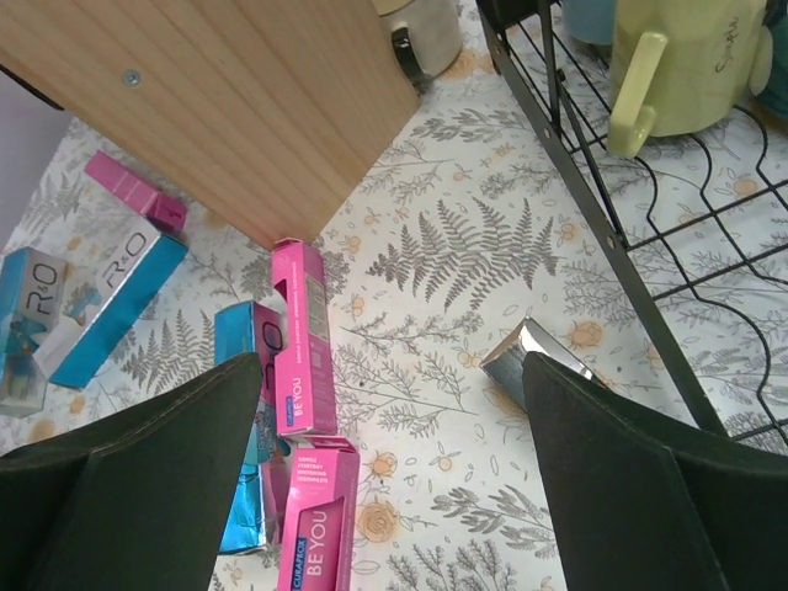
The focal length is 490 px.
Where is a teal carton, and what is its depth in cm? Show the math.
Pixel: (31, 276)
Opposite edges: (10, 414), (36, 249)
Apparent span = √((36 − 10)² + (414 − 249)²) = 167 px
Actual span ≈ 19.1 cm
Depth = focal length × actual span ÷ apparent span = 490 × 19.1 ÷ 167 = 56.0 cm
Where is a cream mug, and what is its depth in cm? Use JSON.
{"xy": [687, 56], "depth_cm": 27.0}
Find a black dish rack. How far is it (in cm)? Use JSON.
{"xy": [557, 79], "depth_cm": 28.5}
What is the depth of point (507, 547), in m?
0.307
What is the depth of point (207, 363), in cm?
45.4
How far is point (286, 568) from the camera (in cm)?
32.4
